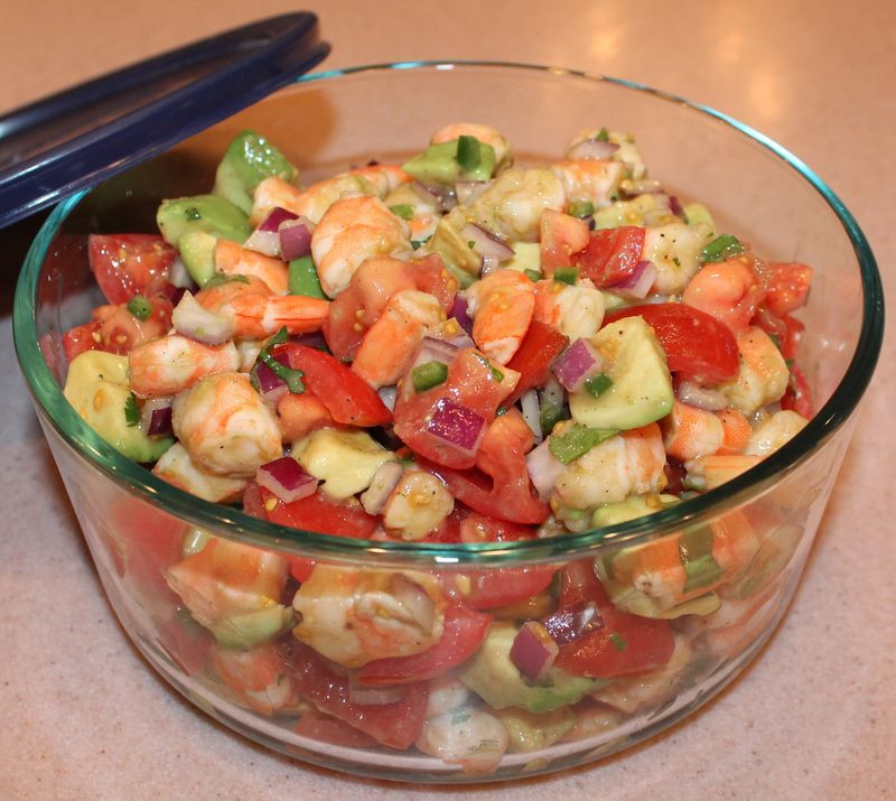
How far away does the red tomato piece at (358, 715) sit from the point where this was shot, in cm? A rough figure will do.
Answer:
About 33 cm
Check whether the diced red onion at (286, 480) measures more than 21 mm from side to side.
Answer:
Nope
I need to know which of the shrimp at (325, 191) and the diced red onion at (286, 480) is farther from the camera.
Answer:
The shrimp
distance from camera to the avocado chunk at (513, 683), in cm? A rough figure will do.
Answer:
About 32 cm
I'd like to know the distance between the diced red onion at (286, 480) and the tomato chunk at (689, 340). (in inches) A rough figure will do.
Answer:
About 4 in
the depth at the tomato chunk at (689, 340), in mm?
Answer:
About 357 mm
